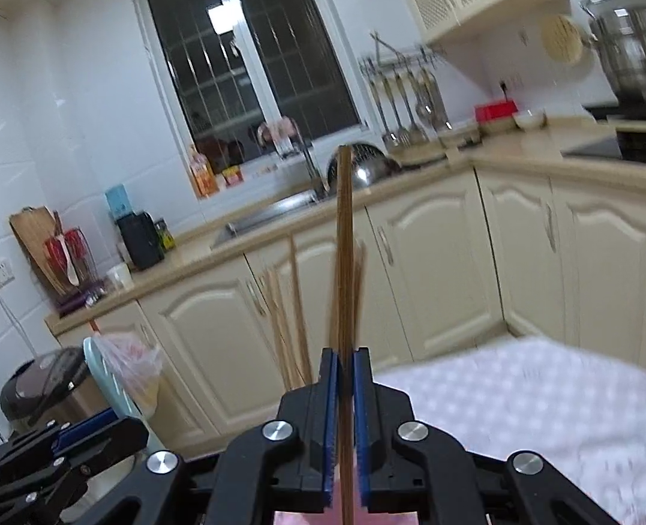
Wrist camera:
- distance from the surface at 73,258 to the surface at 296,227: 92.1 cm
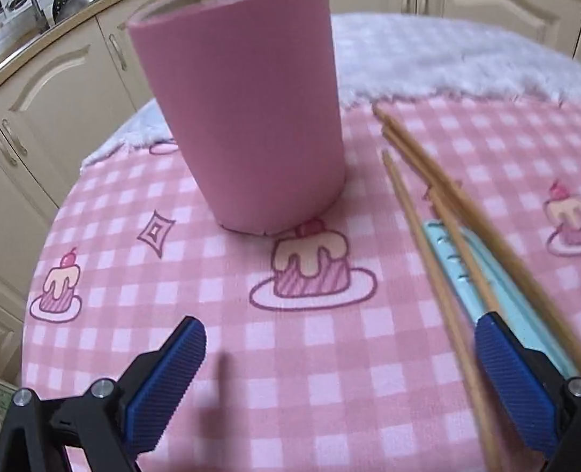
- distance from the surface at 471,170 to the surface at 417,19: 25.6 cm
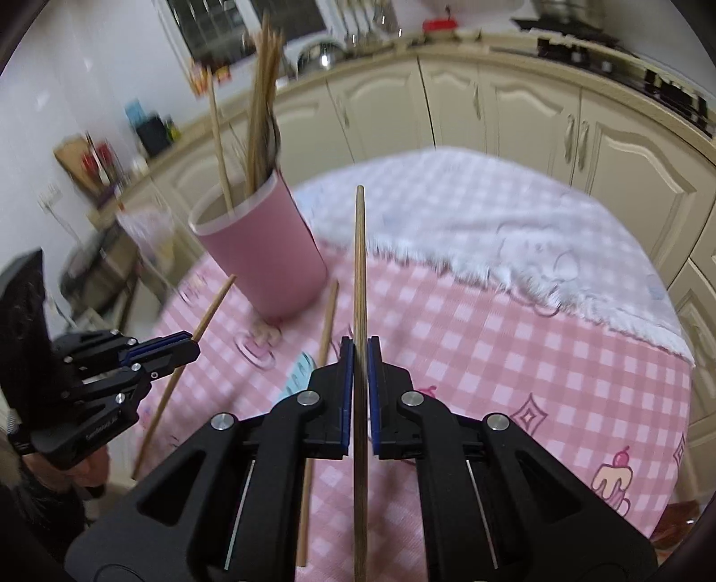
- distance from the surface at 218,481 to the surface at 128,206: 140.0 cm
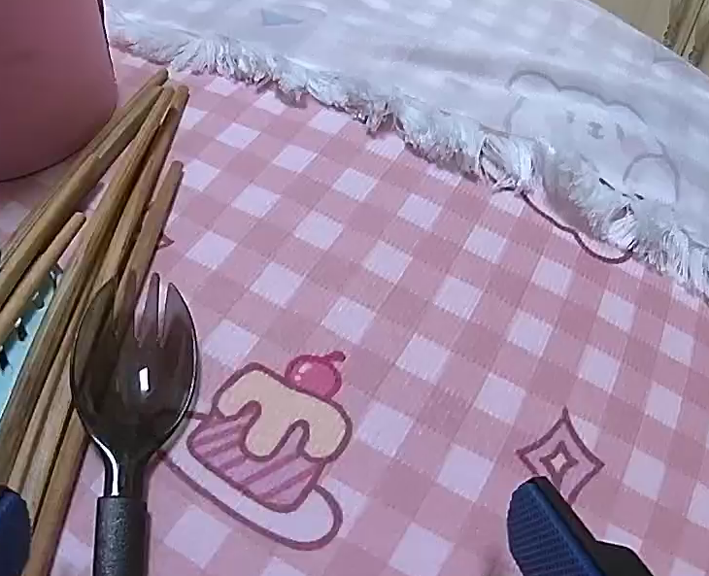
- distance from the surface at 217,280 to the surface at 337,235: 4.0 cm
